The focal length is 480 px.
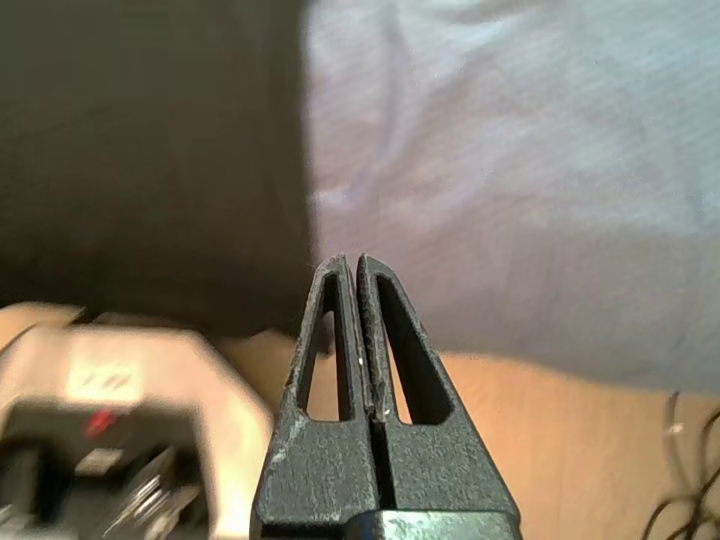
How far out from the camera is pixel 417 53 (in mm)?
362

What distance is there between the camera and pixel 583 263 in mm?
335

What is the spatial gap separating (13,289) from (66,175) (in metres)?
0.10

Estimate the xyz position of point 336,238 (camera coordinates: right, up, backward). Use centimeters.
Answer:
(-1.7, 2.1, -33.5)

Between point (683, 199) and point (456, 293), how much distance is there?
0.538 ft

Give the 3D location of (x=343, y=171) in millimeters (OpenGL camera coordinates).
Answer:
(-12, 70, -342)

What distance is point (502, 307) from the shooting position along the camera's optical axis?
1.095ft

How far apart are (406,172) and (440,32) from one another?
0.12m

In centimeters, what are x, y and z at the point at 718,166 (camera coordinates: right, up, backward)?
(23.9, 6.9, -34.5)

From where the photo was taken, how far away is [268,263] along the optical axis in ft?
1.09

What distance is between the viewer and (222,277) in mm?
333

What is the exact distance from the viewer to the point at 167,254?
329 mm

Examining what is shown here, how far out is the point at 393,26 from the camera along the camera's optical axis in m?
0.37

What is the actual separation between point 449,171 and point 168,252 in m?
0.20

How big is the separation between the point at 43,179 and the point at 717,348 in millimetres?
472

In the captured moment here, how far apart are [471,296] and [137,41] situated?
300mm

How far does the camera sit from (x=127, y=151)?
1.078ft

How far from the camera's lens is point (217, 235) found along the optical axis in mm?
329
